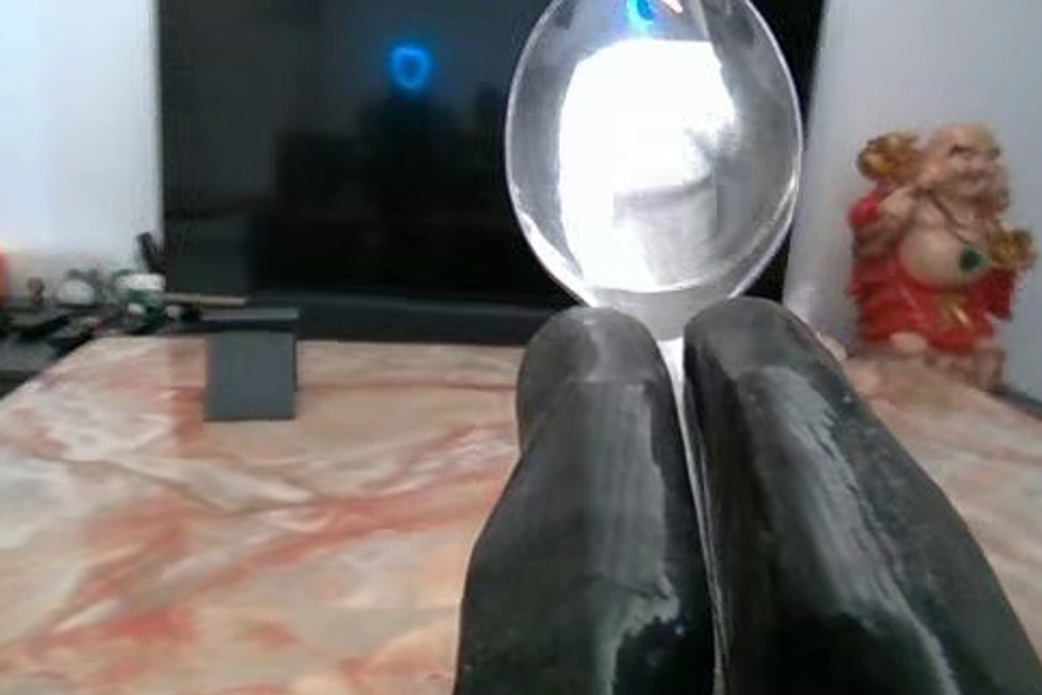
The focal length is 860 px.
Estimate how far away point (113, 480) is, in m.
0.528
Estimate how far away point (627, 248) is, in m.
0.119
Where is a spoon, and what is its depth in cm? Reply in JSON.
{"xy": [657, 134], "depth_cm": 11.8}
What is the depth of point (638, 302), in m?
0.119
